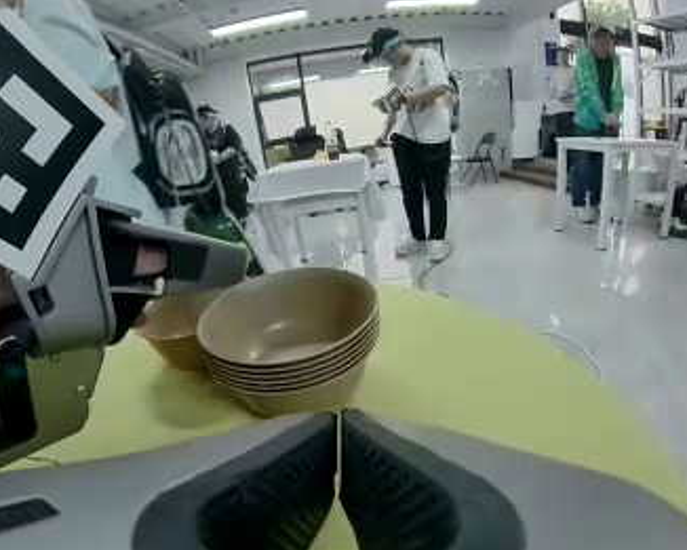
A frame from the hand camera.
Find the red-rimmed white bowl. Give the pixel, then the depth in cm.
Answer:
This image doesn't seem to have a red-rimmed white bowl in it.
Locate the single bowl and estimate the distance from the camera (cm).
Answer:
column 171, row 327, 29 centimetres
depth from camera for the spot at pixel column 241, row 60
Measure in cm.
Answer:
Its depth is about 434 centimetres.
Estimate the camera's range to the spot at pixel column 527, row 201. Measure in cm.
Answer:
I'd estimate 338 centimetres.
